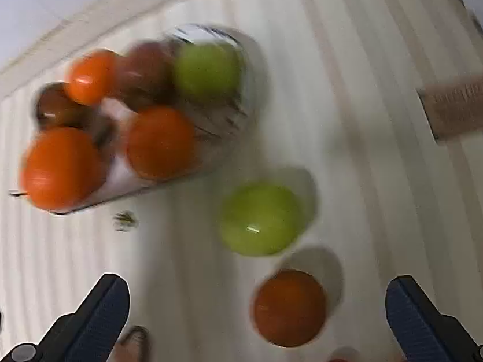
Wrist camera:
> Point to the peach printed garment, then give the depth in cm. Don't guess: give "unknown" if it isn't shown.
unknown
> Point to a small brown card, then give the depth in cm. Don't guess: give "unknown" if it isn't shown.
[464, 107], 26cm
> Give a pixel on the loose orange, and its distance along the optical axis in cm. Don't guess: give "unknown" if it isn't shown.
[289, 307], 22cm
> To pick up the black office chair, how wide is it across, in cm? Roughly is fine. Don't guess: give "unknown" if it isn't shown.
unknown
